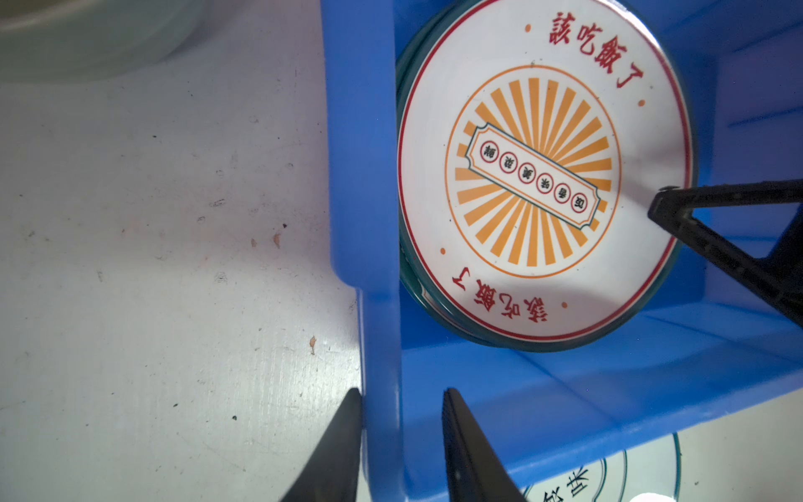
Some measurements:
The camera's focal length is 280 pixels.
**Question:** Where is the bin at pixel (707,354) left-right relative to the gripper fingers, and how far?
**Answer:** My estimate is 0.199 metres right.

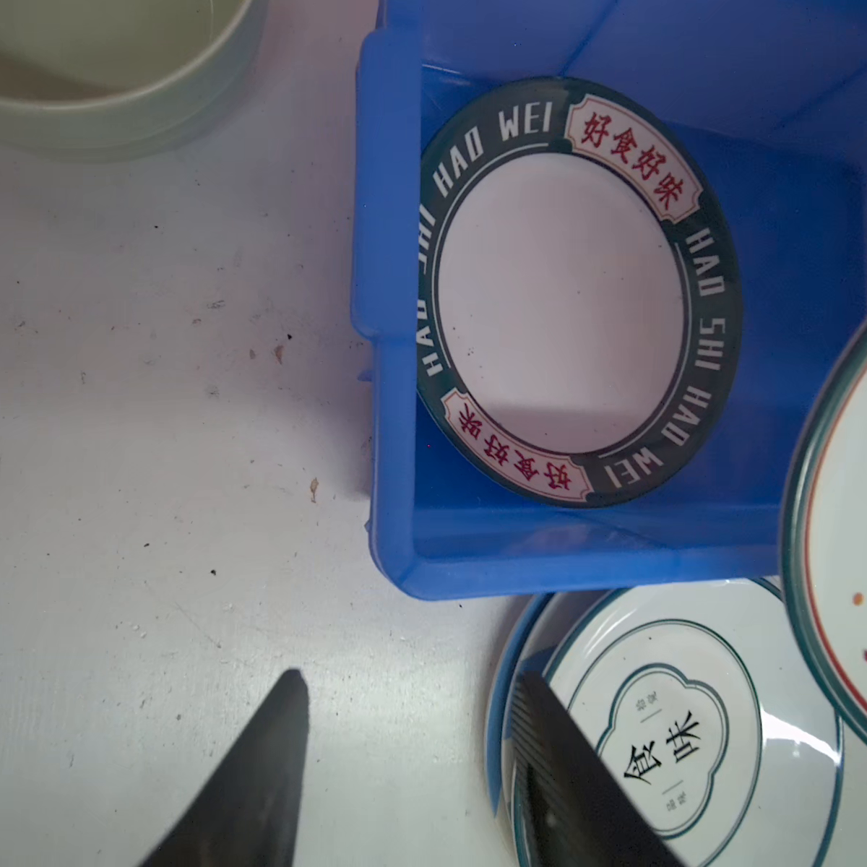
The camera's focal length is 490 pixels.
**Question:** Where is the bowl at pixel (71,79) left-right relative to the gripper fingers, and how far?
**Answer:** My estimate is 0.147 metres left.

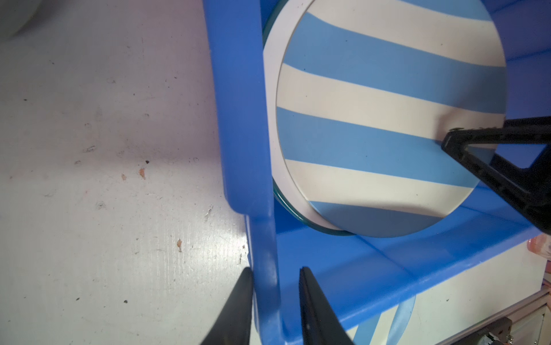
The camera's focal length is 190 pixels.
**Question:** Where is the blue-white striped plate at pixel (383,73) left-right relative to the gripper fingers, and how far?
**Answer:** My estimate is 0.085 metres right.

